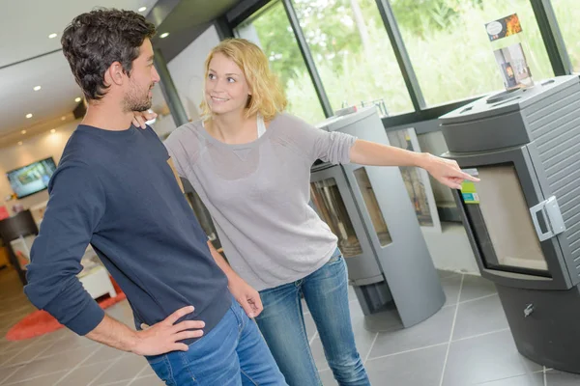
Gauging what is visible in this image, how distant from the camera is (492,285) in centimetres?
415

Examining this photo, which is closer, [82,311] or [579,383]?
[82,311]

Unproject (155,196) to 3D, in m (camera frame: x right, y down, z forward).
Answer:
(-0.34, 0.01, 1.74)

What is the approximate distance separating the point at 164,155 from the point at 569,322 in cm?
178

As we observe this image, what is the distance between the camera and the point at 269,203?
230 cm

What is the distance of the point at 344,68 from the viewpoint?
214 inches

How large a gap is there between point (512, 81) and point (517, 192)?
1.66 feet

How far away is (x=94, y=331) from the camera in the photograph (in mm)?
1652

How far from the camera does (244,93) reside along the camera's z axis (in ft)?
7.88

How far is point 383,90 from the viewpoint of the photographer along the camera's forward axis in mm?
5109

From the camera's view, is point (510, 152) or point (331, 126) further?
point (331, 126)

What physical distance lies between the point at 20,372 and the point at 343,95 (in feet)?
12.4

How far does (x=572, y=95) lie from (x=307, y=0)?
10.3ft

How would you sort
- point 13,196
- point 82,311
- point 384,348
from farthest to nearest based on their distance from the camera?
point 13,196, point 384,348, point 82,311

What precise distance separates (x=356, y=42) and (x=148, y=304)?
379 cm

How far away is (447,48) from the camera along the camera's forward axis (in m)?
4.38

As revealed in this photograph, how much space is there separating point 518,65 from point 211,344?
1.83 meters

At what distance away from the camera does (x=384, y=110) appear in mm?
5164

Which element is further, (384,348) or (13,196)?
(13,196)

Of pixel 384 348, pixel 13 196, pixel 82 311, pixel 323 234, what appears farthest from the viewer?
pixel 13 196

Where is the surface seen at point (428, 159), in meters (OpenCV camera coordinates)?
(0.44, -0.11, 2.20)

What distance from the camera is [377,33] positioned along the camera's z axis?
16.1 ft

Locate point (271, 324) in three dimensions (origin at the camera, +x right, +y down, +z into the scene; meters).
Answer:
(-0.06, 0.45, 2.37)
